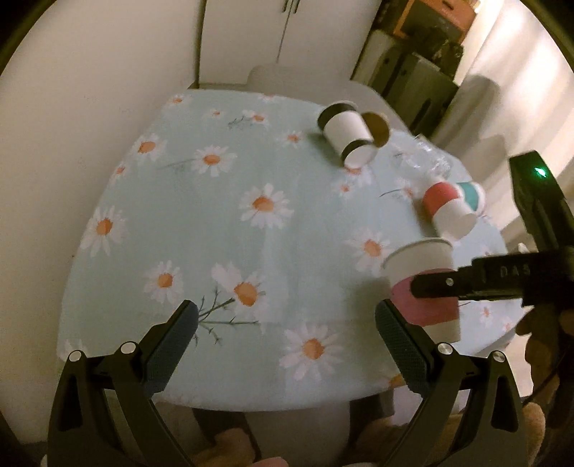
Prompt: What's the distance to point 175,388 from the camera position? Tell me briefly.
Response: The distance between the lens and point 175,388 is 13.2 cm.

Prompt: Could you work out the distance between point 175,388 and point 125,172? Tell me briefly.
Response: The distance separating point 175,388 and point 125,172 is roughly 25.7 cm.

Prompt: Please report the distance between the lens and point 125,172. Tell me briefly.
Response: The z-distance from the camera to point 125,172 is 22.3 cm.

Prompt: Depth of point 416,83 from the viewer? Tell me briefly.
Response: Point 416,83 has a depth from the camera of 74.1 cm.

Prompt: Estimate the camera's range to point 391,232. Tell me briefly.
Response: Point 391,232 lies at roughly 26.6 cm from the camera.

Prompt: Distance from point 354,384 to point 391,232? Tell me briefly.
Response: The distance from point 391,232 to point 354,384 is 18.9 cm.

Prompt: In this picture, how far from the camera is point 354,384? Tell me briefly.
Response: Point 354,384 is at a depth of 16.4 cm.

